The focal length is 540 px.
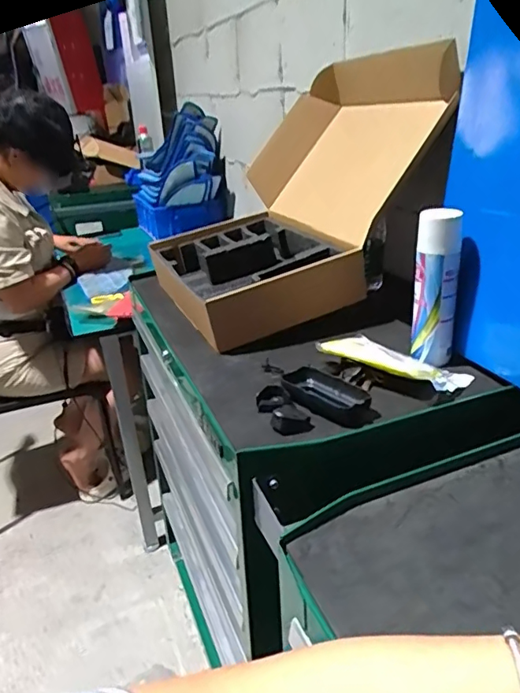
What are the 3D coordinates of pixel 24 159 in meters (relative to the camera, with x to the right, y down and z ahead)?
(-0.545, -0.432, 1.236)

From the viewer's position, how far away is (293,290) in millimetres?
779

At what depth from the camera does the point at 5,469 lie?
2.077 metres

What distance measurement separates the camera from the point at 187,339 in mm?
837

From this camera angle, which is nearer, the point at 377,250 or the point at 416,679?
the point at 416,679

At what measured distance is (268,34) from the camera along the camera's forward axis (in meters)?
1.278

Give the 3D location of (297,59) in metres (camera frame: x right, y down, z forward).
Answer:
(0.086, -0.662, 1.234)

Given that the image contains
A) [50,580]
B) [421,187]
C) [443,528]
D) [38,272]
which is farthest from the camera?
[50,580]

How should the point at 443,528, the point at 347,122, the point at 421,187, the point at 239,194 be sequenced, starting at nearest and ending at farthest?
1. the point at 443,528
2. the point at 421,187
3. the point at 347,122
4. the point at 239,194

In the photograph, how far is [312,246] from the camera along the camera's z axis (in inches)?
34.72

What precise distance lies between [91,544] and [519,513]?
4.962 ft

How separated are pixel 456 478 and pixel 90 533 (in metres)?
1.510

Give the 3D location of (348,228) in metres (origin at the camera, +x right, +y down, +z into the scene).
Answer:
(0.156, -0.208, 0.945)

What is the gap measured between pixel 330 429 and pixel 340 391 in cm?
7.1

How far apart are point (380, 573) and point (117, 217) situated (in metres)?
2.091

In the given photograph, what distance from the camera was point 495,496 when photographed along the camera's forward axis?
1.581 ft

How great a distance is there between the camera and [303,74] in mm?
1212

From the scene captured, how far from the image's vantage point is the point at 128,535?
1.652 m

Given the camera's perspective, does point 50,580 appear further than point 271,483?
Yes

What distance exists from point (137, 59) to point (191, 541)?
74.70 inches

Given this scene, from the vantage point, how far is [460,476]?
0.501 m

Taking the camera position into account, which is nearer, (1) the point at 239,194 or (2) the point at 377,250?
(2) the point at 377,250

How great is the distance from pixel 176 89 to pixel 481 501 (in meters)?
1.956
